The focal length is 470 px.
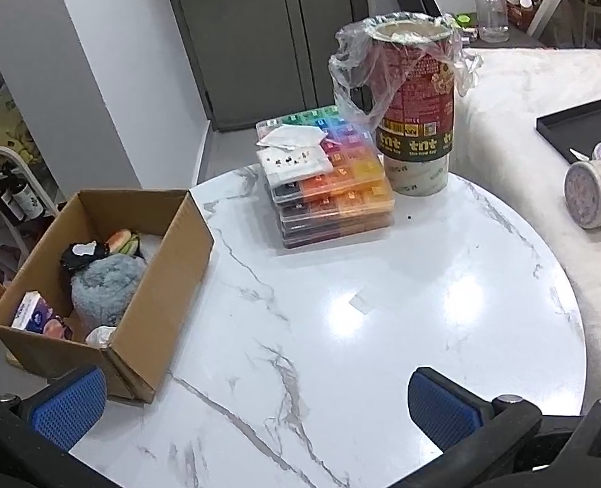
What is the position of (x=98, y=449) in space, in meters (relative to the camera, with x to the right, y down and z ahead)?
(-0.185, 0.193, 0.381)

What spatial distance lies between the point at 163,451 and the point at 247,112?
1.952 m

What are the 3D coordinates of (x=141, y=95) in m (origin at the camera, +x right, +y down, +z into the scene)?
(-0.476, -0.460, 1.332)

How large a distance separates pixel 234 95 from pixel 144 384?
1.894m

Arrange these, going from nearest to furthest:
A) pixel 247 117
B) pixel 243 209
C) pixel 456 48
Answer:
1. pixel 456 48
2. pixel 243 209
3. pixel 247 117

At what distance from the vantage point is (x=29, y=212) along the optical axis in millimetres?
1208

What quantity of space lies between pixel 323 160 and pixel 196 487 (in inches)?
14.77

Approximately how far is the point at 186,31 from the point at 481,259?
5.858 ft

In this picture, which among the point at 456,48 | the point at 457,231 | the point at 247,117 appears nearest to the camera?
the point at 456,48

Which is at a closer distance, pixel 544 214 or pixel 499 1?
pixel 544 214

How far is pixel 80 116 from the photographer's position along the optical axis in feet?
3.567

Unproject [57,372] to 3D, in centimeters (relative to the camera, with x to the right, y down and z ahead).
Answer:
(-23.5, 12.6, 40.5)

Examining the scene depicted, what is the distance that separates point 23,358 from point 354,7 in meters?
1.852

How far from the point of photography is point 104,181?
123.2 centimetres

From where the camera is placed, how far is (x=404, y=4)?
1643 millimetres

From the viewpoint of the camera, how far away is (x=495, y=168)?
41.28 inches

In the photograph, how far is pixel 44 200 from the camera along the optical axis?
4.020 ft

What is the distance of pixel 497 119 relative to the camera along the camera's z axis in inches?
44.34

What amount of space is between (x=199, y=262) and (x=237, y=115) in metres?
1.799

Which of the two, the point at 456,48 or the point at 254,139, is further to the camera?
the point at 254,139

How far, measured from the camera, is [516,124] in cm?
110.1

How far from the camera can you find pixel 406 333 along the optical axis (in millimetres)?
436

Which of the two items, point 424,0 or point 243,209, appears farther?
point 424,0
